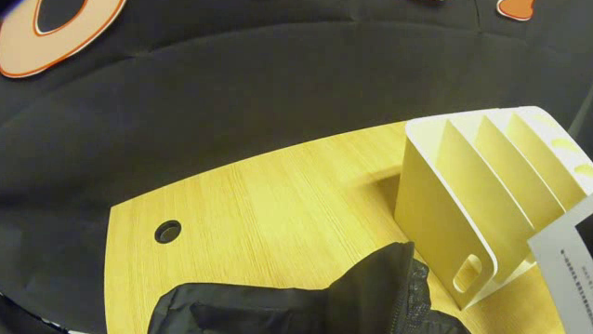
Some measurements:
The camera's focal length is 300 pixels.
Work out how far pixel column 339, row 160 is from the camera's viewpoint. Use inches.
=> ~25.1 in
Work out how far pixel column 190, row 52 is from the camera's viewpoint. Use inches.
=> ~17.0 in
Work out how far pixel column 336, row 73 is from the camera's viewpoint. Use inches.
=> ~22.1 in
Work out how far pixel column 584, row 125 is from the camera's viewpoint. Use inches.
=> ~28.4 in
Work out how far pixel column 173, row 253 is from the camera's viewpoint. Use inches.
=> ~18.9 in
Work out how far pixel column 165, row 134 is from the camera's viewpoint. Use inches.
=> ~20.8 in
